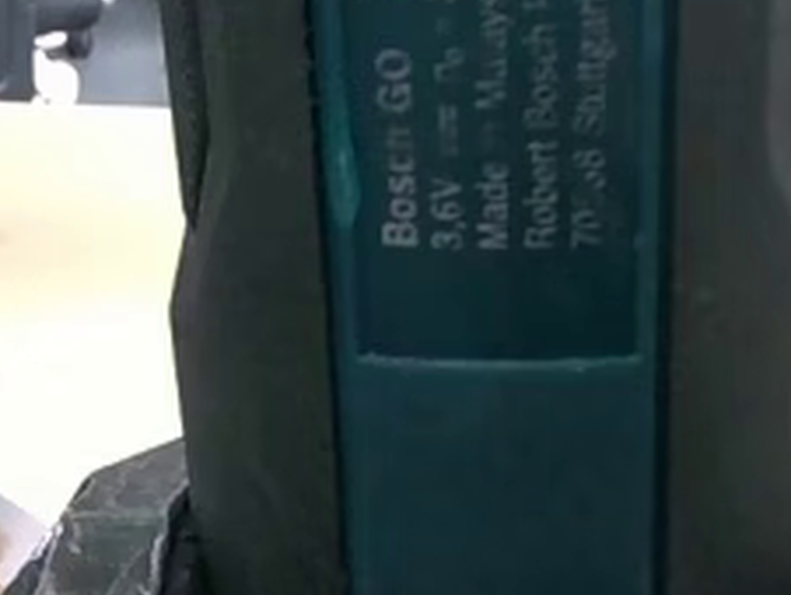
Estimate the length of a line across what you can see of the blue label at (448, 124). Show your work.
True size ~ 1.5 cm
Edges: (323, 124), (663, 124)
Size in pixels = 663 - 323 = 340 px
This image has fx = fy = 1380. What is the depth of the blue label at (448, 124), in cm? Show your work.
Distance = focal length * true size / size in pixels = 1380 * 1.5 / 340 = 6.1 cm
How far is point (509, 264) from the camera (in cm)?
6.1
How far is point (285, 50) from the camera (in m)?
0.061
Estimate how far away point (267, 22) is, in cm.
6.1
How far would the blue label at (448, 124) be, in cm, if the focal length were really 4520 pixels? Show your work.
Distance = focal length * true size / size in pixels = 4520 * 1.5 / 340 = 19.9 cm
